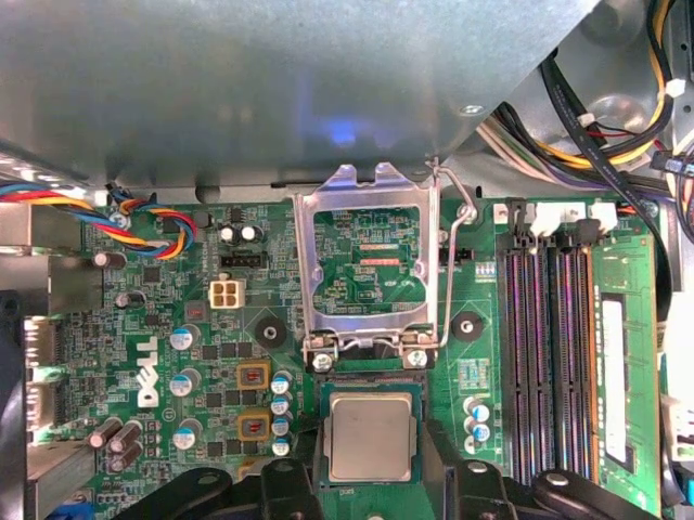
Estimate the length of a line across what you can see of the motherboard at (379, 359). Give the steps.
Actual size ≈ 20.9 cm
Edges: (50, 366), (655, 354)
Size in pixels = √((655 - 50)² + (366 - 354)²) = 605 px
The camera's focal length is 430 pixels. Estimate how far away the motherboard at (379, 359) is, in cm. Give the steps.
Depth = focal length × actual size / size in pixels = 430 × 20.9 / 605 = 14.9 cm
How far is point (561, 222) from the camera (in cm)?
16.1
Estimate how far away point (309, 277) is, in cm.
14.9
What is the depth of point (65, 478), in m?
0.14
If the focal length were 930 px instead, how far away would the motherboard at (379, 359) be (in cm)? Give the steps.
Depth = focal length × actual size / size in pixels = 930 × 20.9 / 605 = 32.1 cm
